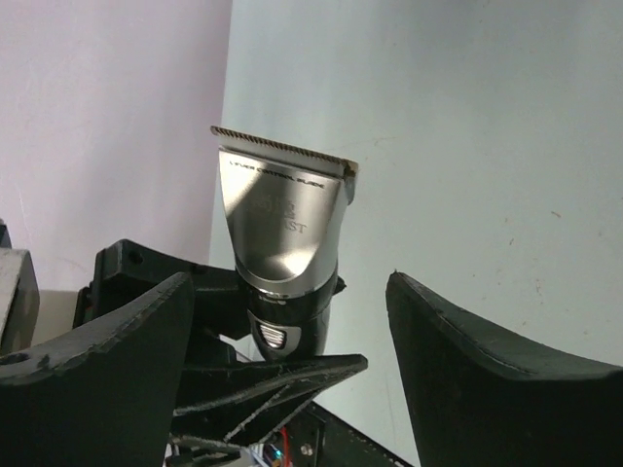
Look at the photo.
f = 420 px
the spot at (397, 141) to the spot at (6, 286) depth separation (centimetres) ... 28.9
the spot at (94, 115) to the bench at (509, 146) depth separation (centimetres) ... 32.1
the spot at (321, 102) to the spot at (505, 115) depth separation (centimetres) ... 17.6
